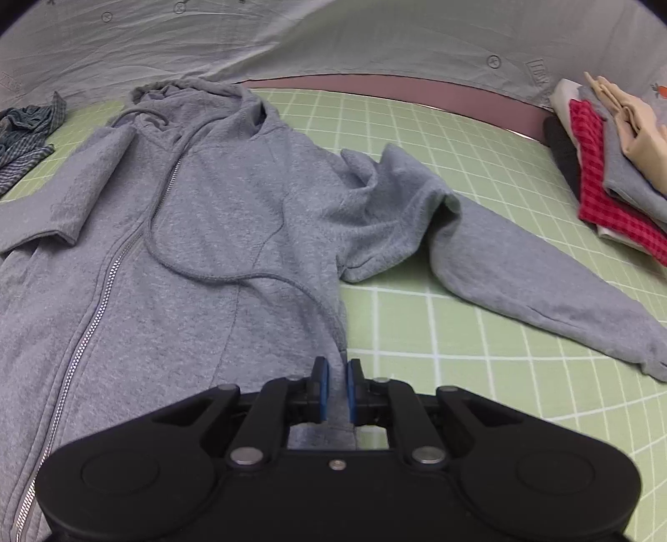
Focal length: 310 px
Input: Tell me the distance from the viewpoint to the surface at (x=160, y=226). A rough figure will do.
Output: Looks like 8 in.
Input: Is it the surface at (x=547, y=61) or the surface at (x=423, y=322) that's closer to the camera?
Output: That would be the surface at (x=423, y=322).
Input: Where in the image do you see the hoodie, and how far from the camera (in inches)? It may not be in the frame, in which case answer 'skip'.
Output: (x=208, y=233), 8 in
